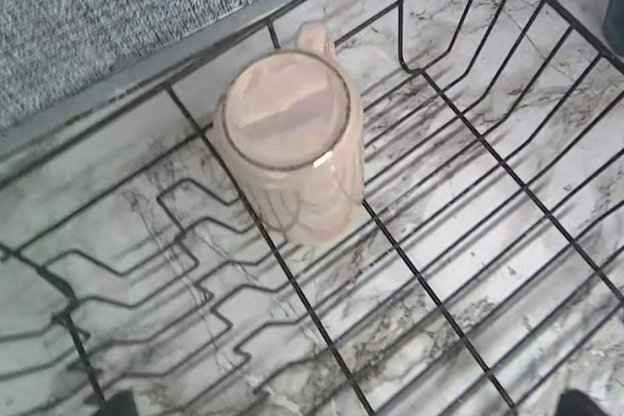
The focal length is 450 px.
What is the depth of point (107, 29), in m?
0.409
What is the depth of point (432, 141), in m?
0.382
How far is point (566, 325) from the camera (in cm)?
33.1
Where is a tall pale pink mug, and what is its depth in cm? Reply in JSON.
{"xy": [291, 144], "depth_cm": 23.3}
